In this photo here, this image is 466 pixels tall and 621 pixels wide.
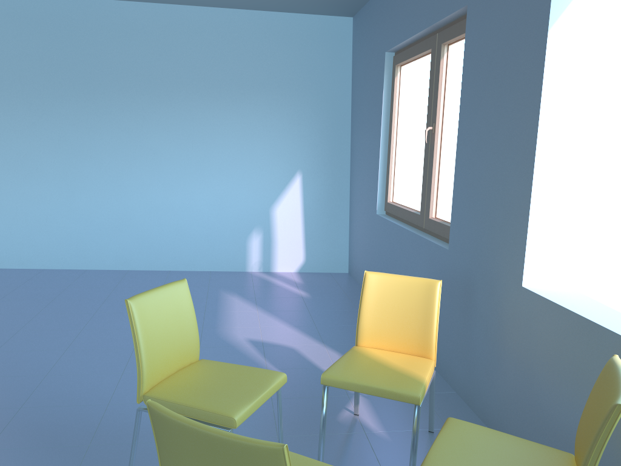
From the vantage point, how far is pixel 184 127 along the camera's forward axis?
5087 millimetres

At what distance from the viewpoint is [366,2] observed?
15.5 ft

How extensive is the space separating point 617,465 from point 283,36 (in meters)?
4.57

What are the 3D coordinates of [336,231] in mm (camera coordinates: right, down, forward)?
(256, -15, 5342)

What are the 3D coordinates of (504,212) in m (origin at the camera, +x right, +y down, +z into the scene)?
(0.84, -0.09, 2.34)

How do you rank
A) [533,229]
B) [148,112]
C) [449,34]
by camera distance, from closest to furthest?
[533,229] → [449,34] → [148,112]

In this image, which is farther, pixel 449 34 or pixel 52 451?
pixel 449 34

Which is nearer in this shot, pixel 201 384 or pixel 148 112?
pixel 201 384

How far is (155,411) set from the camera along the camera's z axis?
1.13 m

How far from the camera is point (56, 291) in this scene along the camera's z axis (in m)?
4.37

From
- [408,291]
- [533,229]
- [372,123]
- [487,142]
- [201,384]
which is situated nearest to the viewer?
[201,384]

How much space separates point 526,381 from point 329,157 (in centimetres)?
350

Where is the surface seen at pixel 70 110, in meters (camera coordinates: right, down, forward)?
(-2.21, -1.12, 4.93)

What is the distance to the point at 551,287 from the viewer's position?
218 cm

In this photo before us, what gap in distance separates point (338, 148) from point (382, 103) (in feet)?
3.74

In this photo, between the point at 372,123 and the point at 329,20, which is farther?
the point at 329,20

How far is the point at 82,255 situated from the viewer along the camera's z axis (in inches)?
201

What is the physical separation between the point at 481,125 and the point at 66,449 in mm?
2304

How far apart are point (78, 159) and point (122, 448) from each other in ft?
11.3

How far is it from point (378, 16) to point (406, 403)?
311cm

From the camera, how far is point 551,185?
2.14 meters

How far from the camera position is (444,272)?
2.97 m

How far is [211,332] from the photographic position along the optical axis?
11.7 ft
